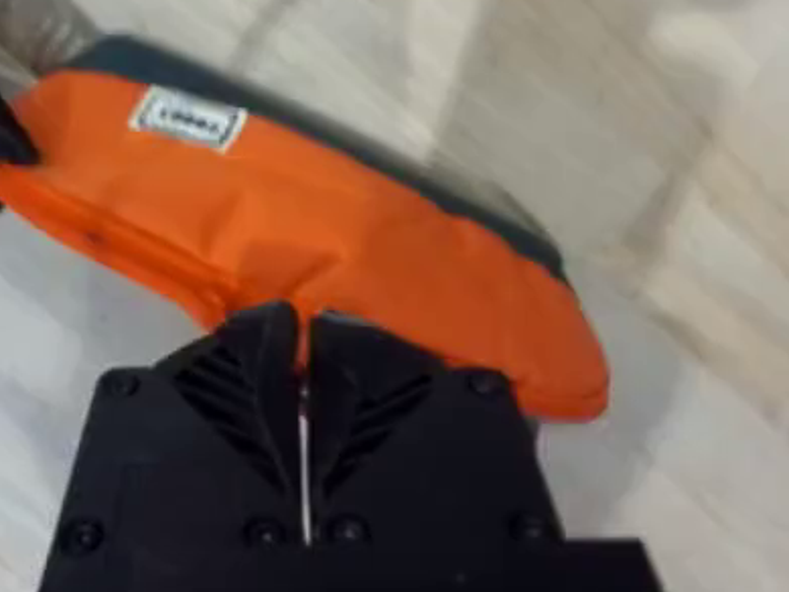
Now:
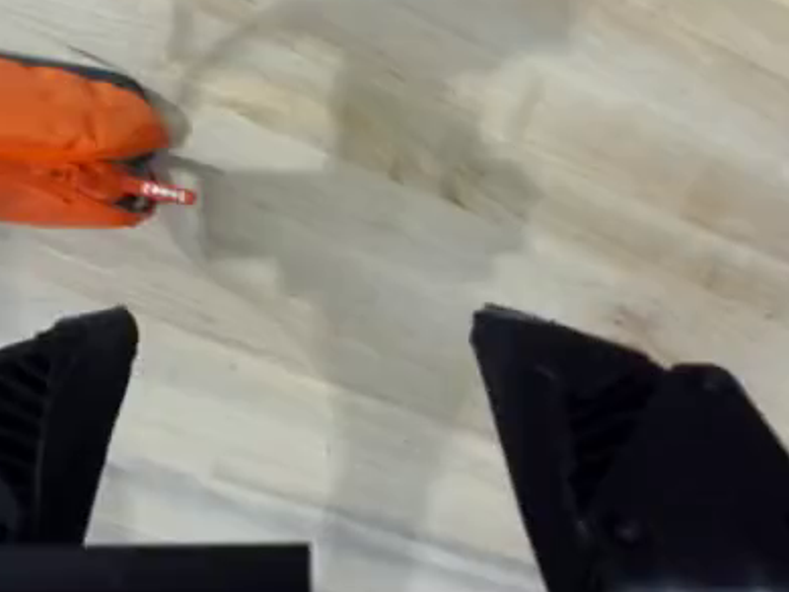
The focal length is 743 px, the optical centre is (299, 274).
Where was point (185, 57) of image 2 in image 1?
[643, 245]
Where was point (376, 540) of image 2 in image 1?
out of view
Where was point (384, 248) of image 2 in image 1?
[777, 556]
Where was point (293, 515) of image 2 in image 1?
out of view
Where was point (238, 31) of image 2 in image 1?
[735, 239]
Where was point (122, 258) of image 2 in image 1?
hidden
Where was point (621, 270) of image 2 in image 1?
out of view
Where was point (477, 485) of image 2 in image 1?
out of view
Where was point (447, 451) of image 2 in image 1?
out of view
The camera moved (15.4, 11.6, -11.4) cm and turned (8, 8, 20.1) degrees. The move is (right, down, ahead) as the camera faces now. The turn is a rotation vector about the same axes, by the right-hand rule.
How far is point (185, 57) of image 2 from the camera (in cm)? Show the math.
In image 1: (643, 245)
Lens distortion: small
With the camera's turn undone = (643, 245) rotated by (-8, -8, -20.1) degrees = (513, 253)
Disparity in x = 513 - 185 = 328 px
Pixels from centre = 513 - 299 = 214 px
Depth = (focal length * move right - pixels from centre * move ahead) / disparity = (743 * 15.4 - 214 * (-11.4)) / 328 = (11442.2 - (-2439.6)) / 328 = 13881.8 / 328 = 42.3 cm
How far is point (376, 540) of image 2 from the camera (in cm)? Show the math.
In image 1: out of view, so can't triangulate
Depth ≈ 51.1 cm
